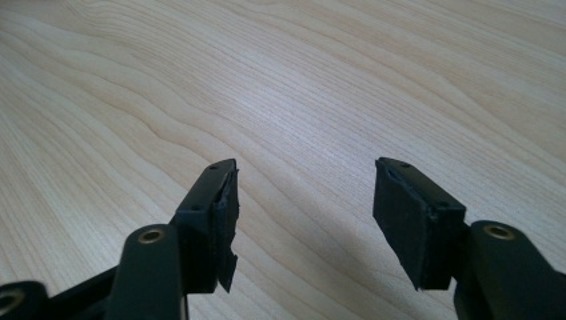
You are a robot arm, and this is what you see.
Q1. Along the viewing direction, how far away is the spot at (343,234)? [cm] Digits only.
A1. 13.7

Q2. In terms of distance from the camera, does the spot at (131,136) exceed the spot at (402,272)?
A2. Yes

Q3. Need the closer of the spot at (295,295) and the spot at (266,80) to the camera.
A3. spot at (295,295)

